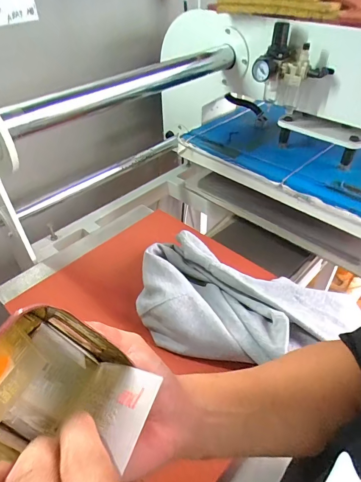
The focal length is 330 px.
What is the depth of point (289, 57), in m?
0.59
